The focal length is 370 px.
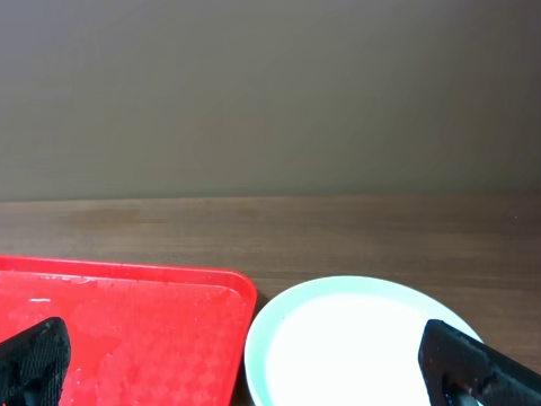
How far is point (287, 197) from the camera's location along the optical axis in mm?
635

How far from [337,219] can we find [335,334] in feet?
0.80

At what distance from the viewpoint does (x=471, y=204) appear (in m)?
0.58

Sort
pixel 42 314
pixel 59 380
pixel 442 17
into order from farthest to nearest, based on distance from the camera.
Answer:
1. pixel 442 17
2. pixel 42 314
3. pixel 59 380

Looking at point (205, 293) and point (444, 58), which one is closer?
point (205, 293)

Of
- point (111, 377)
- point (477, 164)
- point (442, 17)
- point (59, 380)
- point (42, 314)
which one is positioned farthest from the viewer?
point (477, 164)

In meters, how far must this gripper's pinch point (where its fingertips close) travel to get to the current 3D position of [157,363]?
0.26

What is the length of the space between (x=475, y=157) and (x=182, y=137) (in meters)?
0.48

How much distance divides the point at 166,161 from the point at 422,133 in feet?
1.41

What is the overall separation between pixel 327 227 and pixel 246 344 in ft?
0.89

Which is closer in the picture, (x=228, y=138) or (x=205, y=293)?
(x=205, y=293)

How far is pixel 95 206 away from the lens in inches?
24.99

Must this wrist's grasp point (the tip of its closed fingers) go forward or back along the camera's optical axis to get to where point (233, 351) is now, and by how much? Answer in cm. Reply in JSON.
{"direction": "forward", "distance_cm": 23.2}

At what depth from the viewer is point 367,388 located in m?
0.29

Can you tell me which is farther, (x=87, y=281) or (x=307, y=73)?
(x=307, y=73)

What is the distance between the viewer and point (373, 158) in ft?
2.04

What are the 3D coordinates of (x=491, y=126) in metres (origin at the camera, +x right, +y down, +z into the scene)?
(0.346, -0.119, 0.595)

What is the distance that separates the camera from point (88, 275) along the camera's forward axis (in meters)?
0.44

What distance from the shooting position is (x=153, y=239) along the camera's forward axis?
0.52 metres

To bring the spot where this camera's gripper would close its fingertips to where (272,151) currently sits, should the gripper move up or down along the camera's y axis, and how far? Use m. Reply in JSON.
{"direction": "up", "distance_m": 0.121}

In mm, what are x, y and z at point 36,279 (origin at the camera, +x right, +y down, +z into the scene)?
(-293, 95, 436)

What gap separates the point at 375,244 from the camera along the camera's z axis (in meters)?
0.49

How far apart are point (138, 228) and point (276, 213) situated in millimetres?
218

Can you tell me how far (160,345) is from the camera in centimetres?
33.5

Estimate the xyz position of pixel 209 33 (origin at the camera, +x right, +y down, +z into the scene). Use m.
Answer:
(-0.094, -0.258, 0.548)

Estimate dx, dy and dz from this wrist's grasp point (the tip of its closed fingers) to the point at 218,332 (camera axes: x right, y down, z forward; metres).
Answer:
(-0.044, 0.090, 0.255)

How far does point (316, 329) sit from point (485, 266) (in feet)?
0.75
